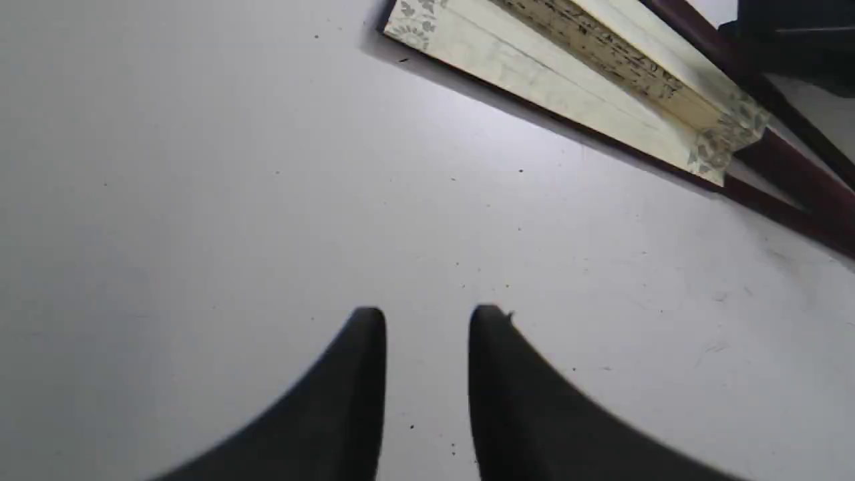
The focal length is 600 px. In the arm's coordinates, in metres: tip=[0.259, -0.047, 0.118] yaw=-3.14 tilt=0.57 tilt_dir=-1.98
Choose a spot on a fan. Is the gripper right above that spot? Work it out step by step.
Fan: pixel (568, 60)
Going straight down, the gripper lands at: (336, 328)
Offset right in the picture: about 0.121 m
Offset up in the picture: about 0.138 m
Picture right, in the arm's axes = (cos(yaw), sin(yaw)) = (cos(-3.14), sin(-3.14)) = (-1.000, -0.002)
Picture up, in the arm's axes = (-sin(yaw), cos(yaw)) = (0.002, -1.000)
Move = offset right * picture right + offset up * picture up = 0.121 * (-1.000, -0.002) + 0.138 * (0.002, -1.000) = (-0.121, -0.138) m
Target = tip + move = (0.259, -0.047) + (-0.121, -0.138) = (0.138, -0.185) m
Length of the move = sqrt((-0.121)^2 + (-0.138)^2) = 0.184 m
Lined up (within 0.02 m)? 0.184 >= 0.02, so no
